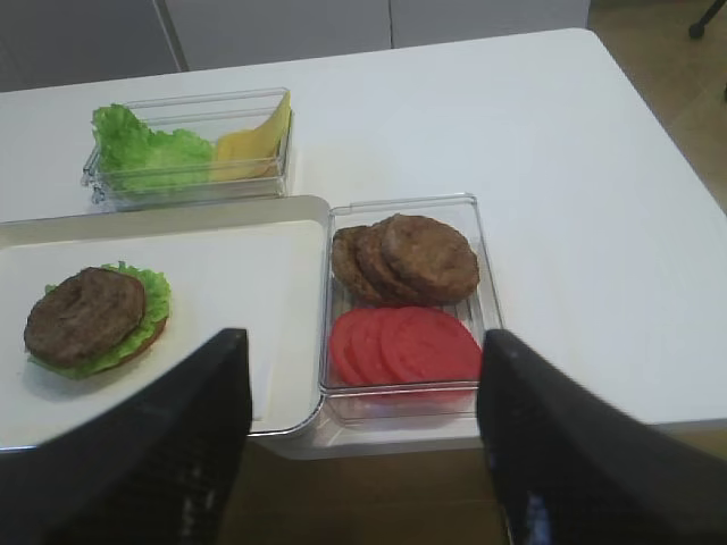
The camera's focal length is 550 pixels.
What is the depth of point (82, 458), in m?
0.07
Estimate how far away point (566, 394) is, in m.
0.09
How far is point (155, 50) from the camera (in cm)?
104.6
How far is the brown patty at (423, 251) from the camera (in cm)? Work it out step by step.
True size ≈ 8.7 cm
Opposite edges: (385, 228), (476, 283)
Size in pixels = √((476 − 385)² + (283 − 228)²) = 106 px
Depth = focal length × true size / size in pixels = 550 × 8.7 / 106 = 45.1 cm
